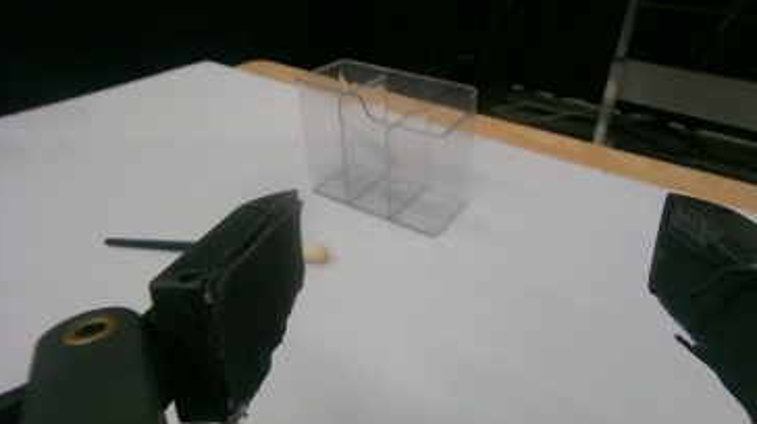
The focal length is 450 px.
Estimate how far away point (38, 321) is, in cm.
26.9
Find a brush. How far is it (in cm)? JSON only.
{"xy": [148, 246], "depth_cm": 32.6}
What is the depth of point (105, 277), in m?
0.301
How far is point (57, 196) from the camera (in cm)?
37.7
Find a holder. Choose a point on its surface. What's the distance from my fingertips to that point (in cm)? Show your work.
Where the fingertips would meet: pixel (467, 223), depth ≈ 11.2 cm
Holder: pixel (389, 144), depth ≈ 32.4 cm
Forward = object depth − fingertip depth = 32.4 − 11.2 = 21.2 cm
Right of the fingertips ≈ -3.9 cm
Down from the fingertips ≈ -4.4 cm
Straight-line distance = √(forward² + right² + down²) = √(21.2² + (-3.9)² + (-4.4)²) = 22.0 cm
